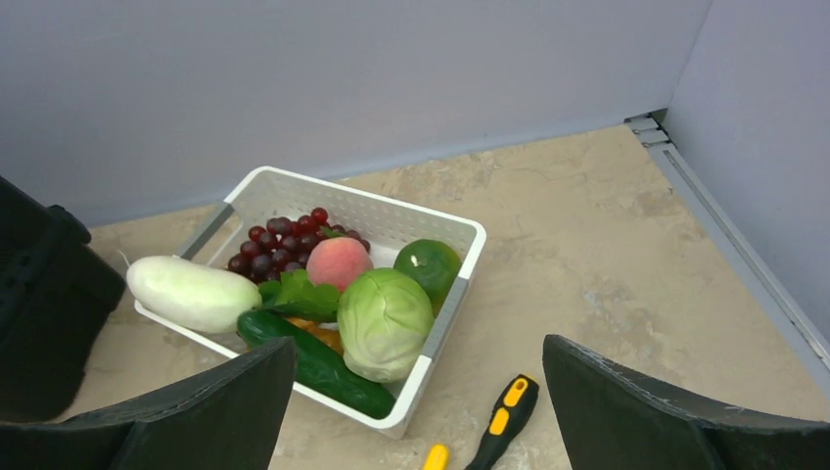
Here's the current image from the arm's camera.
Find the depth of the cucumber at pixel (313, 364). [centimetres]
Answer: Somewhere near 35.6 cm.
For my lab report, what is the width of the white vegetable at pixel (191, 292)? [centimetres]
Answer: About 5.7 cm.
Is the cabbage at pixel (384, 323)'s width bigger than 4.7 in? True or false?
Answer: False.
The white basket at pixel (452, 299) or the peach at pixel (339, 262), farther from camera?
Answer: The peach sits farther back.
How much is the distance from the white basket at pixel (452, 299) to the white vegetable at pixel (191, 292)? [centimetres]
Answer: 23.2 cm
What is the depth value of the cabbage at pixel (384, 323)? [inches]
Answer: I'd estimate 13.6 in.
